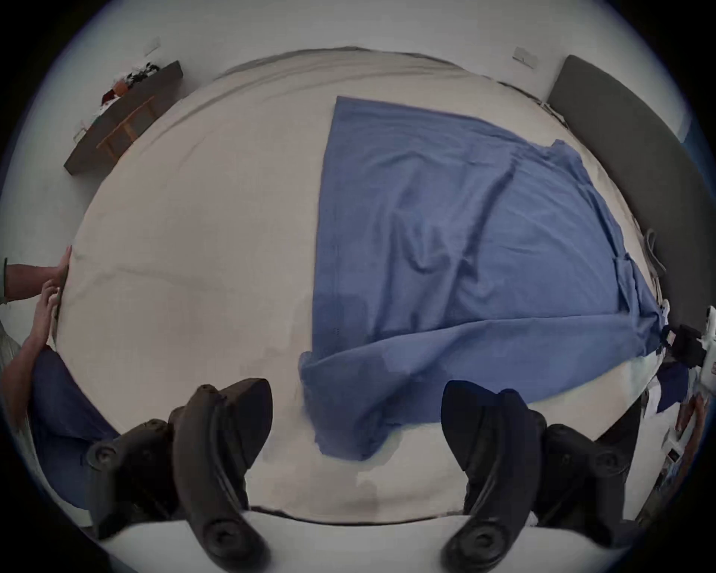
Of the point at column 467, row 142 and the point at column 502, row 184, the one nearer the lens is the point at column 502, row 184.
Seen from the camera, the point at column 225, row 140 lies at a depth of 233 mm.
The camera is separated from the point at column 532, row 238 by 182 mm.
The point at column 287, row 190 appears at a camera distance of 198 mm.
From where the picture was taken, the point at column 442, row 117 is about 270 mm away.
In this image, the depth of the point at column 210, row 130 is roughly 253 mm.
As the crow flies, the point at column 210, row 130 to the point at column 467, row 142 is 438 mm.
